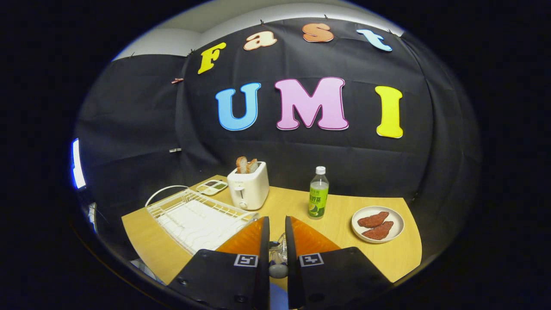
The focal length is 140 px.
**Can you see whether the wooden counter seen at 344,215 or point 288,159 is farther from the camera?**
I'd go with point 288,159.

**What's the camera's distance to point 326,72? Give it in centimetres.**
Roughly 52 cm from the viewpoint.

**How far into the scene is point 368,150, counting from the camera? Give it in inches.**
It's roughly 23 in from the lens.

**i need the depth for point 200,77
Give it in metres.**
Maybe 0.75 m.

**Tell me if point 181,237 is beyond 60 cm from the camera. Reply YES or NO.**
NO

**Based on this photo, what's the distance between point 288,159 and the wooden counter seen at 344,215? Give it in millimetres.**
Around 409 mm, point to point.

